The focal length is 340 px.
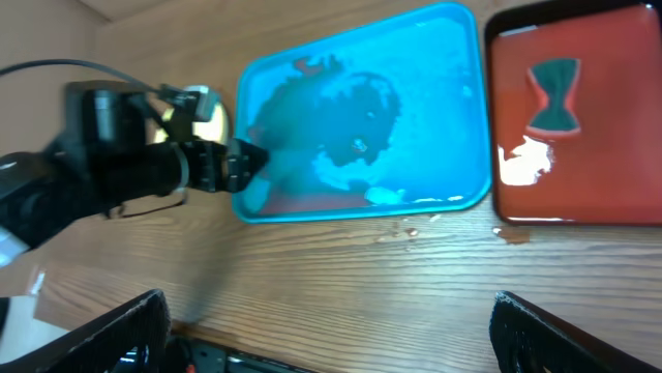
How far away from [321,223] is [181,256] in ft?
0.992

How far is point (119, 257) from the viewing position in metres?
0.716

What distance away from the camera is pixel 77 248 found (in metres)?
0.793

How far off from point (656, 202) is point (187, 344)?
0.655m

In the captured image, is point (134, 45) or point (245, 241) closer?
point (245, 241)

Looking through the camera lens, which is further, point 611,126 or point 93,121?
point 611,126

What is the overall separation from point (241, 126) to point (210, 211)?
0.167 m

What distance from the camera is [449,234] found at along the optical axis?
42.7 centimetres

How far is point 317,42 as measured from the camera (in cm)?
57.2

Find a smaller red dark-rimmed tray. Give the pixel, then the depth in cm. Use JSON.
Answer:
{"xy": [579, 136], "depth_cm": 38.2}

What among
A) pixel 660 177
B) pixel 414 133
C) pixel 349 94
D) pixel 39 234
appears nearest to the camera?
pixel 39 234

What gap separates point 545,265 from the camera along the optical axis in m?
0.375

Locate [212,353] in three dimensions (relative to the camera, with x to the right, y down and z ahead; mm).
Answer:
(-183, 267, 528)

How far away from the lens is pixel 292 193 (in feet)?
1.796

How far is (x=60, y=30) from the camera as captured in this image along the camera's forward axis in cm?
88.0

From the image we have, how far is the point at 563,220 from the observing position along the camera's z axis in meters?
0.373

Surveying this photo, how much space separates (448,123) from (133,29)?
2.811 feet

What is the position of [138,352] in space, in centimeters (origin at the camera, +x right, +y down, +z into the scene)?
(-4.7, 4.1, 8.2)
